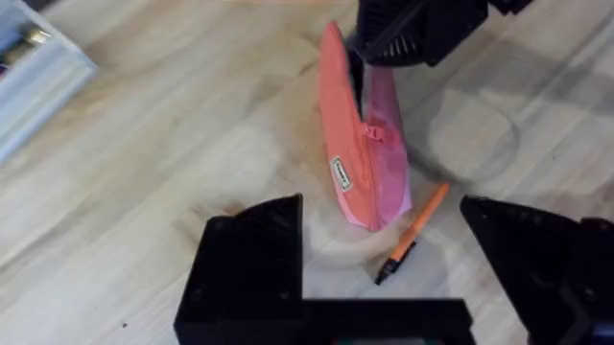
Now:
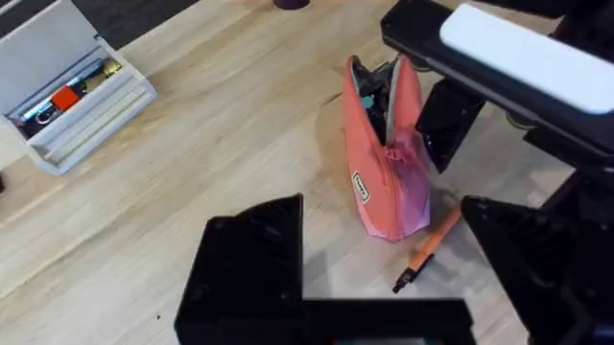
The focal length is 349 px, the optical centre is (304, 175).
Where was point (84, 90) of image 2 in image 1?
[4, 65]
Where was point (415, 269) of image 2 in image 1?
[397, 259]
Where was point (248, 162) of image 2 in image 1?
[213, 147]
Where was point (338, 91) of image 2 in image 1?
[308, 62]
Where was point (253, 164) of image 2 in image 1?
[218, 149]
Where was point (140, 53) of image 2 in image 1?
[70, 15]
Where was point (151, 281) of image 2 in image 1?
[112, 286]
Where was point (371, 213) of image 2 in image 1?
[351, 201]
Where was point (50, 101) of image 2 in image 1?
out of view
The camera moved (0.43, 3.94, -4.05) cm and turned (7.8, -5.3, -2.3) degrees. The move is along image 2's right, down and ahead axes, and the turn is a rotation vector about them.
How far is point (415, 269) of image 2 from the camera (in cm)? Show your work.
Match in image 1: (397, 259)
Lens distortion: small
With the camera's turn undone = (397, 259) rotated by (-7.8, 5.3, 2.3) degrees = (433, 319)
Disparity in y = 319 - 269 = 50 px
Pixels from centre = 319 - 175 = 144 px
Depth = (focal length * move down - pixels from centre * move ahead) / disparity = (349 * 3.94 - 144 * (-4.05)) / 50 = (1375.06 - (-583.2)) / 50 = 1958.26 / 50 = 39.2 cm
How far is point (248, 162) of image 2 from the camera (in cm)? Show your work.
Match in image 1: (213, 147)
Lens distortion: small
With the camera's turn undone = (213, 147) rotated by (-7.8, 5.3, 2.3) degrees = (247, 192)
Disparity in y = 192 - 162 = 30 px
Pixels from centre = 192 - 175 = 17 px
Depth = (focal length * move down - pixels from centre * move ahead) / disparity = (349 * 3.94 - 17 * (-4.05)) / 30 = (1375.06 - (-68.85)) / 30 = 1443.91 / 30 = 48.1 cm
